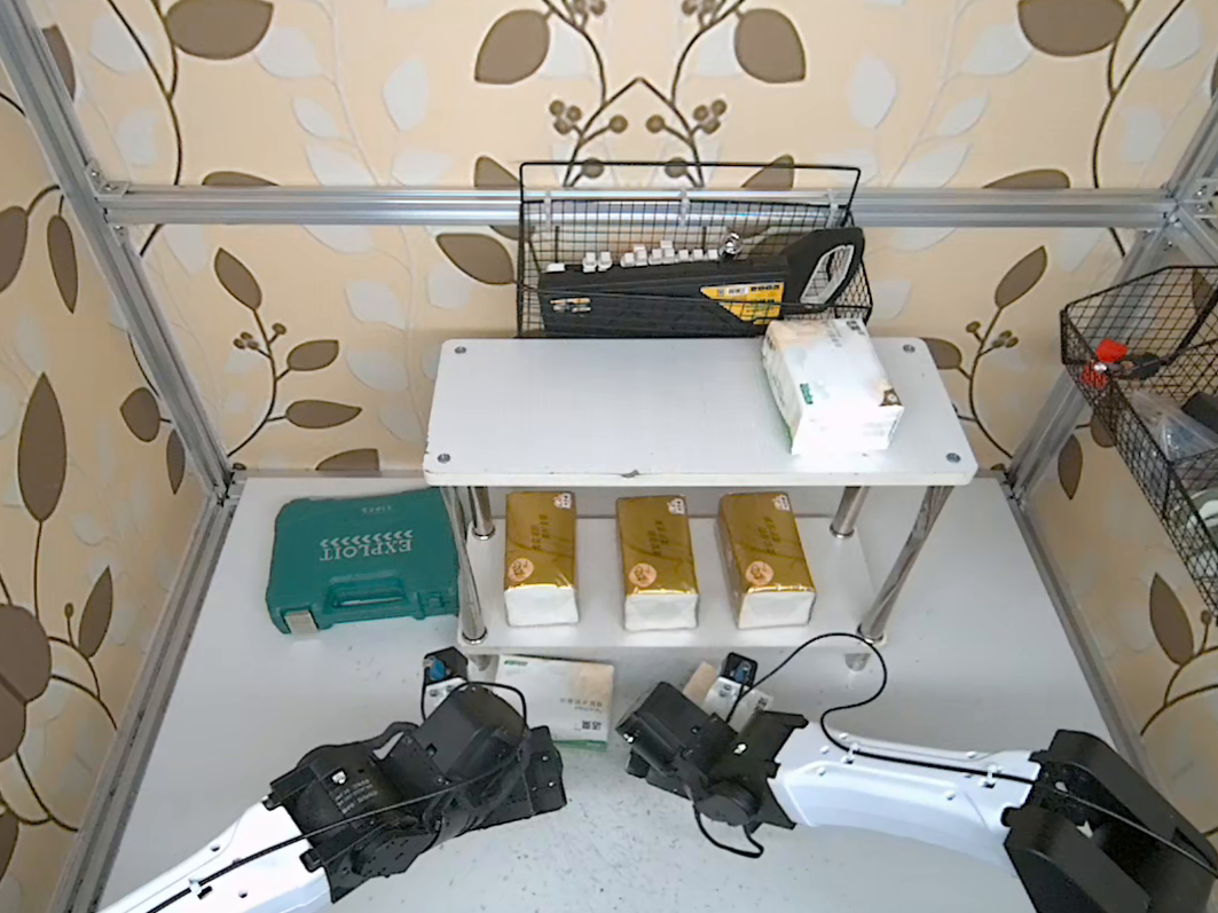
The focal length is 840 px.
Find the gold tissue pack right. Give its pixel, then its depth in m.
(771, 580), 0.935 m
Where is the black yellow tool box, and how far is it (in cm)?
(725, 285), 81.9 cm
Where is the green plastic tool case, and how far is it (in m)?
(368, 556), 1.070 m
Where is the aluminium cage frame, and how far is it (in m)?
(135, 221), 0.966 m
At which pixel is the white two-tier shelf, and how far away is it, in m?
(605, 422), 0.796 m
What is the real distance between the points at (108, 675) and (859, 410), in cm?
87.2
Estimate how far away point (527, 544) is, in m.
0.971
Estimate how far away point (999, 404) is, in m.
1.171
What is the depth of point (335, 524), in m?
1.120
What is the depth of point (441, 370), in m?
0.849
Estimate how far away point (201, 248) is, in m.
0.998
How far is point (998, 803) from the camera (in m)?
0.486
